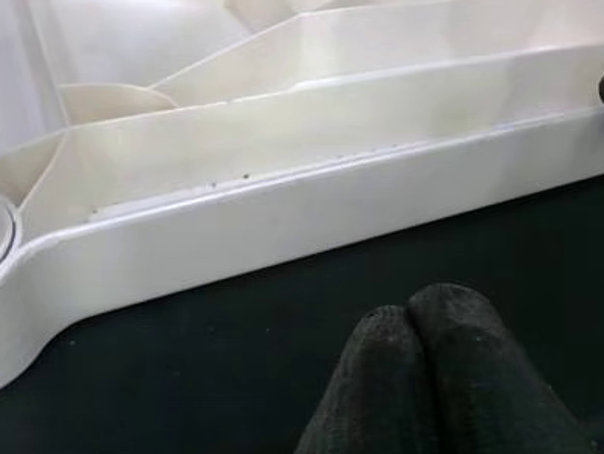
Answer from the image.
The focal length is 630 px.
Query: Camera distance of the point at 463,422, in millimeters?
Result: approximately 65mm
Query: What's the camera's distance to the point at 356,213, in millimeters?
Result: approximately 216mm
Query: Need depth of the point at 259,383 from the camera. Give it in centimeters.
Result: approximately 18.3cm
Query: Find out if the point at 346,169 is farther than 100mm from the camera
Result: yes
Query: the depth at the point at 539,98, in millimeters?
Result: approximately 257mm
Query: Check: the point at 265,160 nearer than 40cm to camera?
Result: yes
